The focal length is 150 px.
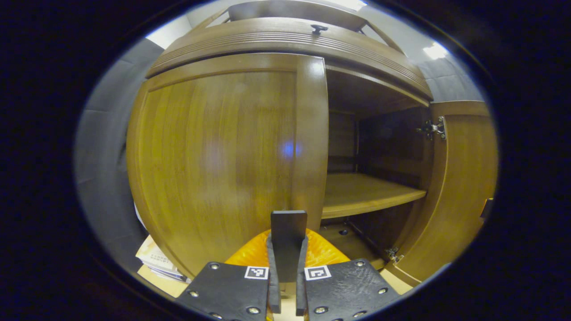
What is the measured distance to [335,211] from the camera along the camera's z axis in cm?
17.3

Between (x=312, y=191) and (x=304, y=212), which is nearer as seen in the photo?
(x=304, y=212)

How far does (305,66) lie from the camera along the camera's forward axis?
145 millimetres

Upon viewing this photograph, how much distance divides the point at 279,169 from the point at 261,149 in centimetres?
3.2

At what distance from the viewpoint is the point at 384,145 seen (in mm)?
365

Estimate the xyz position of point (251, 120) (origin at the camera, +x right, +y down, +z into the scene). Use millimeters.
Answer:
(-36, -54, 149)

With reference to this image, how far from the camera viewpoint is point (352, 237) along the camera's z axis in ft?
1.514

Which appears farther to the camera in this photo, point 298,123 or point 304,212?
point 298,123

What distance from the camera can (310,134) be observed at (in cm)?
15.5

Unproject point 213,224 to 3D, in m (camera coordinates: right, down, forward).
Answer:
(-0.096, 0.095, 0.160)

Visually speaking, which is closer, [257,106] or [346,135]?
[257,106]

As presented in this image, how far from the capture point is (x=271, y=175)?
0.518 ft

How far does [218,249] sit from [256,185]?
0.470 ft

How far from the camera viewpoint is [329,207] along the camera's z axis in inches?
7.32

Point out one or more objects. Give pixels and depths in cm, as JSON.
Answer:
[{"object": "flat black handle", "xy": [289, 240], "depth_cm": 12.1}]

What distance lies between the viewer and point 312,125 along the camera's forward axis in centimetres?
15.4

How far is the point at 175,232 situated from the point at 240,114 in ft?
0.764

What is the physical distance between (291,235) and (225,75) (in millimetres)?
225
